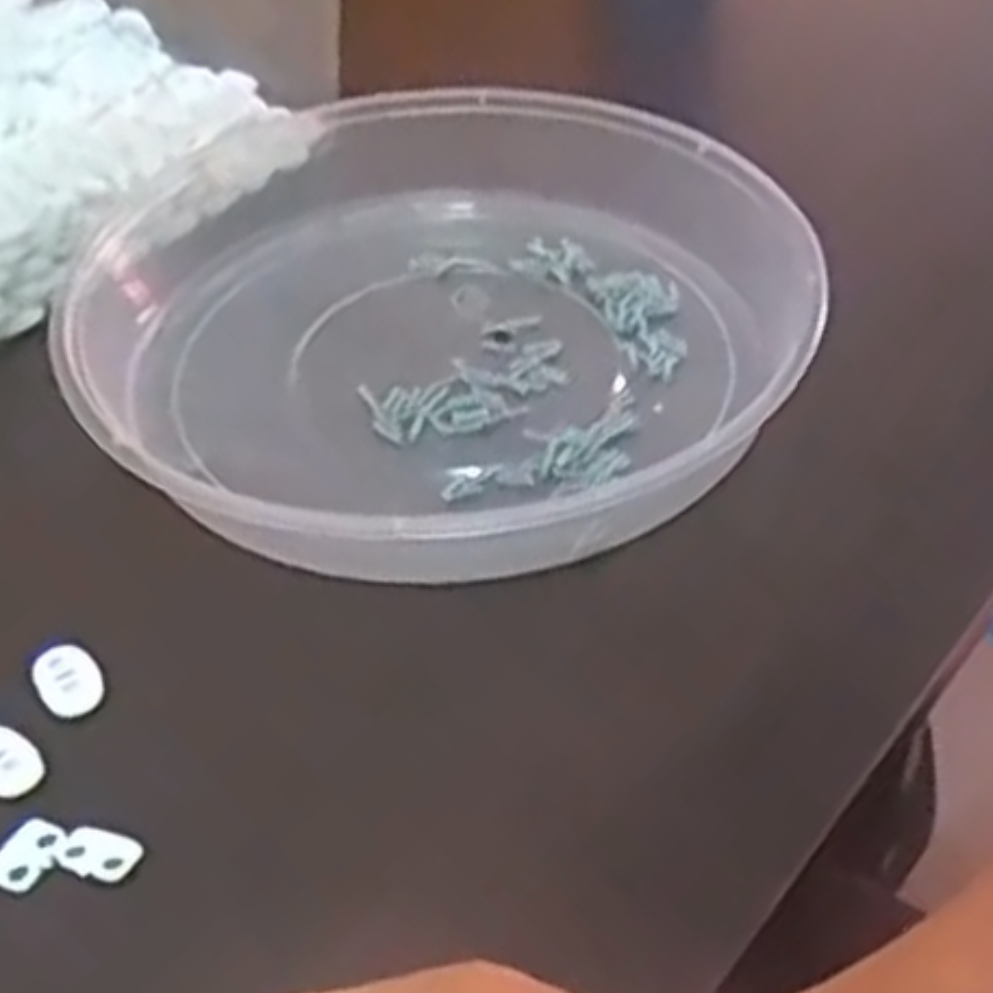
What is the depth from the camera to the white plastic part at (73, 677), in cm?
38.1
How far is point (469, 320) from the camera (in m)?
0.451
